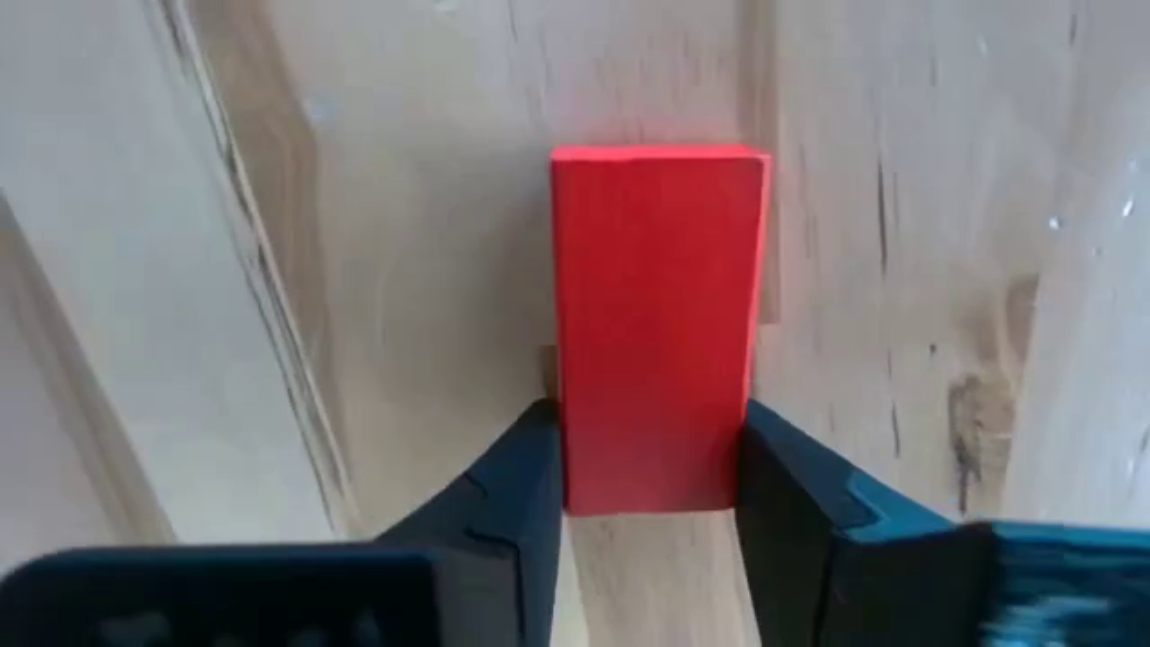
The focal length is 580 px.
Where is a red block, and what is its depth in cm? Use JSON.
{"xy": [656, 324], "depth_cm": 8.4}
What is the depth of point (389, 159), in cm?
8.7
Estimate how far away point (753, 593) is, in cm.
8.7
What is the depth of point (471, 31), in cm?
8.0
